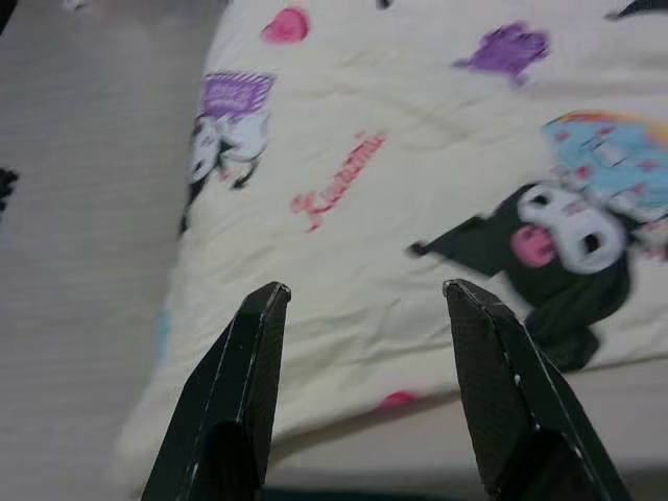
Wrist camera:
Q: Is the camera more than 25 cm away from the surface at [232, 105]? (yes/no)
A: Yes
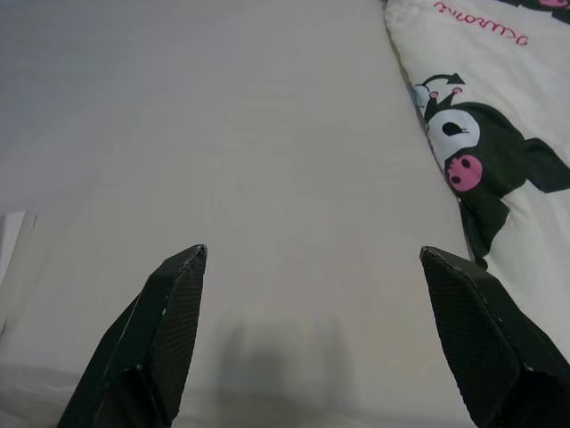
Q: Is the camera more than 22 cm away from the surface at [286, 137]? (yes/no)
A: Yes
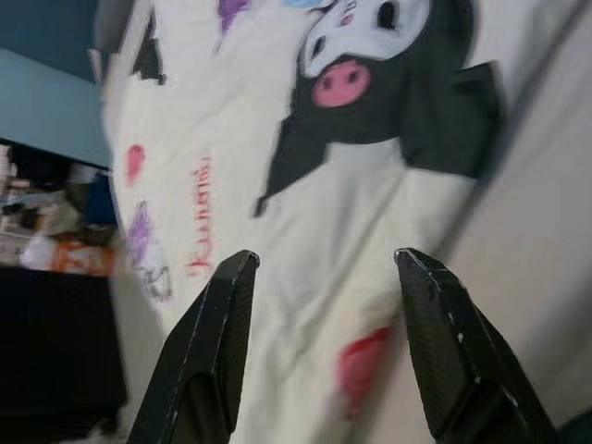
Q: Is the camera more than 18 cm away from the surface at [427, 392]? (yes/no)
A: No
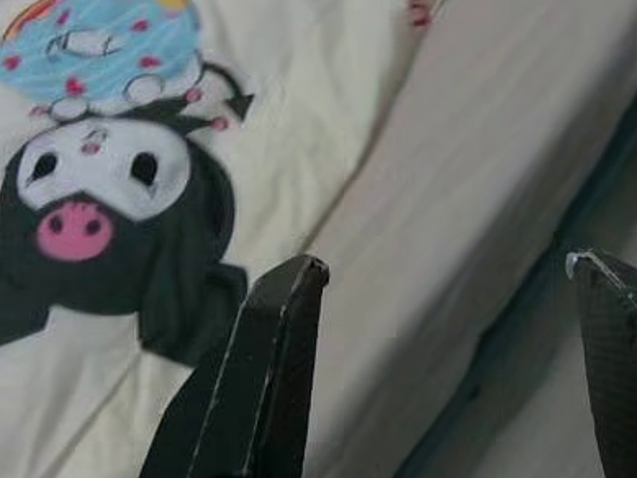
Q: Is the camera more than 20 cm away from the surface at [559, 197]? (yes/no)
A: Yes
